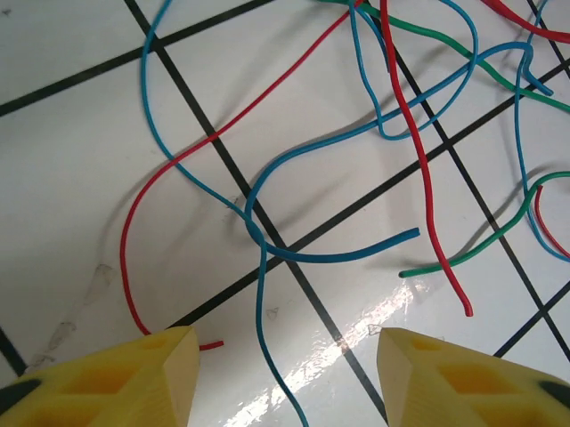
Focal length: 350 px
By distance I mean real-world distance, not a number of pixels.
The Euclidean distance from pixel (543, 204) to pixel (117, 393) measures 21.4 cm.
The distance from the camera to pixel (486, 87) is 18.4 cm.
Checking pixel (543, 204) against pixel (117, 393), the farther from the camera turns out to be pixel (543, 204).
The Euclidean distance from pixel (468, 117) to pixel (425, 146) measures 3.2 cm.
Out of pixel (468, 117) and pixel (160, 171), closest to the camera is pixel (160, 171).
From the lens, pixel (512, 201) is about 18.1 cm away.
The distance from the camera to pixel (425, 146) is 17.0 cm.
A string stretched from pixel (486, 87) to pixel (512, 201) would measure 6.2 cm.
